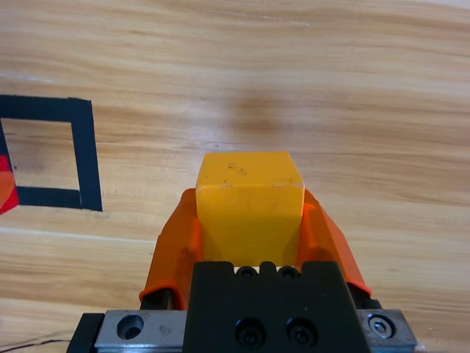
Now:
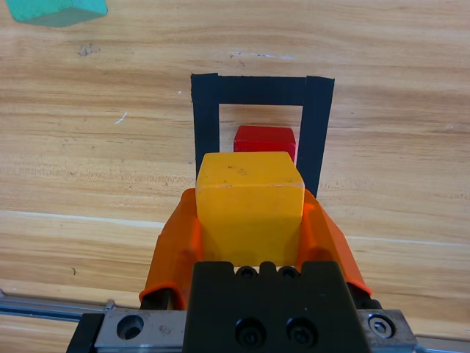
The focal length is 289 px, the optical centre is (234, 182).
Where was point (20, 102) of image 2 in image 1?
out of view
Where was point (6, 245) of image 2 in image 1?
out of view
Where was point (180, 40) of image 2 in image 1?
out of view
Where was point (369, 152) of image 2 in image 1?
[136, 164]
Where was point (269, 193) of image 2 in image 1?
moved
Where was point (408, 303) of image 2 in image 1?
hidden
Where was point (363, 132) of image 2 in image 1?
[126, 147]
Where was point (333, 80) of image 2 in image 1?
[90, 101]
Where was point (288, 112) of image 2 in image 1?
[60, 127]
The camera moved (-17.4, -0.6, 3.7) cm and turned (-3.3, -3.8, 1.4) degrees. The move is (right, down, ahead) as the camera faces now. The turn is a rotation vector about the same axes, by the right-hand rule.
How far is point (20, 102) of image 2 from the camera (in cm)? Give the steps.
In image 1: out of view, so can't triangulate
Estimated depth ≈ 23.2 cm
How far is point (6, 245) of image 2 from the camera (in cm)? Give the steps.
In image 1: out of view, so can't triangulate
Estimated depth ≈ 29.9 cm
